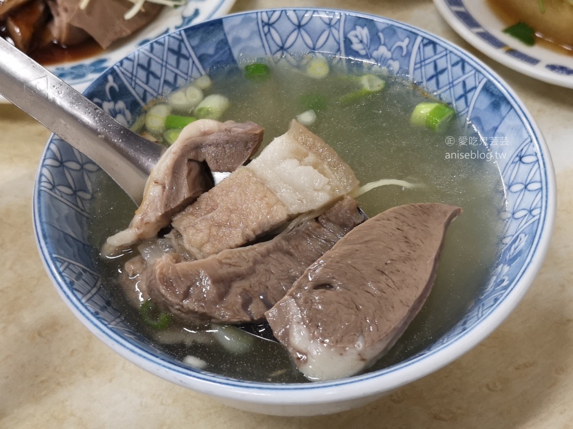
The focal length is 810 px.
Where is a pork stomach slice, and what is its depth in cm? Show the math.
Location: (266, 193)
Edges: (184, 239), (337, 155)
Span in pixels = √((337 - 184)² + (239 - 155)²) = 175 px
Actual span ≈ 5.0 cm
Distance = focal length × actual span / span in pixels = 810 × 5.0 / 175 = 23.1 cm
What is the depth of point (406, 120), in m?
0.276
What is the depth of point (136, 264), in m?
0.236
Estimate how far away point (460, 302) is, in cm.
22.7
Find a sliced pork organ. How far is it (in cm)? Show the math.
Location: (246, 271)
Edges: (162, 306), (365, 218)
Span in pixels = √((365 - 162)² + (306 - 218)²) = 221 px
Actual span ≈ 6.0 cm
Distance = focal length × actual span / span in pixels = 810 × 6.0 / 221 = 22.0 cm
